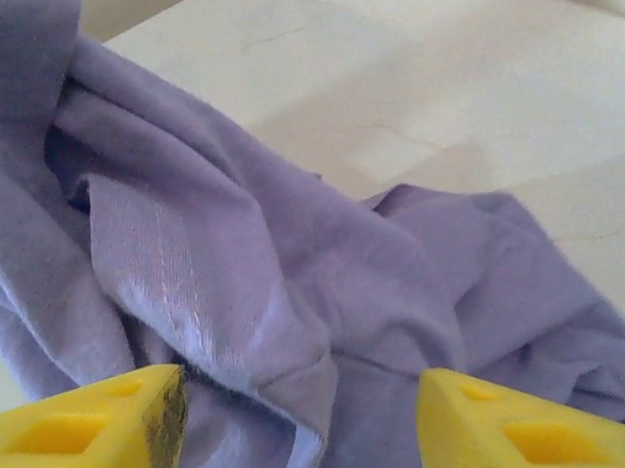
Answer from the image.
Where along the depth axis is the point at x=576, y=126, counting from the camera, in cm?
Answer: 43.5 centimetres
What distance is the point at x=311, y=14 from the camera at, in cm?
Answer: 60.9 centimetres
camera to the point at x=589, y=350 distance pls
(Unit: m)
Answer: 0.300 metres
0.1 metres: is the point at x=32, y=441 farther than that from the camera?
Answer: no
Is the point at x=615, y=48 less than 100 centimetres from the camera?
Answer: yes
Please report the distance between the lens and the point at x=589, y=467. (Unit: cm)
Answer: 6.2 centimetres
